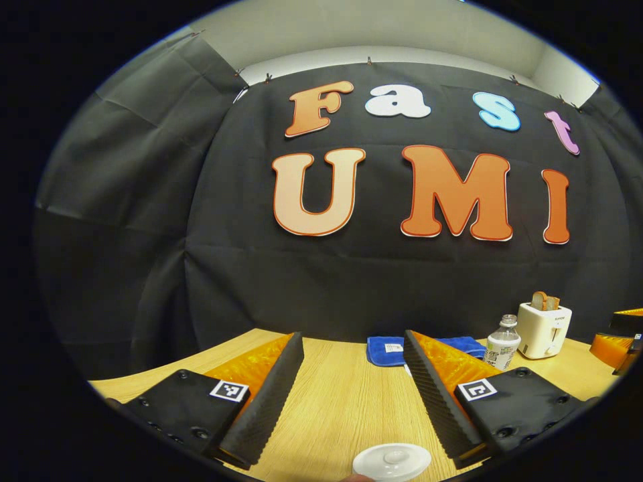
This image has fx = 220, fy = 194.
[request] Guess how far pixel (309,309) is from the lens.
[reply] about 69.5 cm
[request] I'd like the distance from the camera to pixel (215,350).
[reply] about 49.3 cm
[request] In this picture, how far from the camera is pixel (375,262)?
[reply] about 63.2 cm
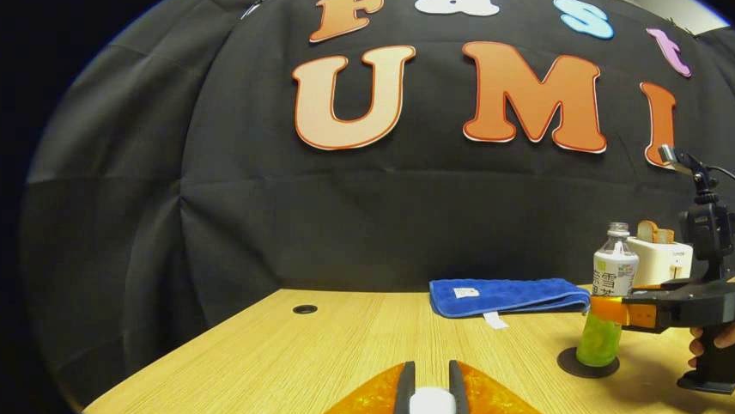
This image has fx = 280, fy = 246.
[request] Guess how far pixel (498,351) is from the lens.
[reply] about 33.3 cm
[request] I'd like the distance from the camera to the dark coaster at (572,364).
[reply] about 23.9 cm
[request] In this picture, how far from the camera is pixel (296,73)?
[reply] about 69.8 cm
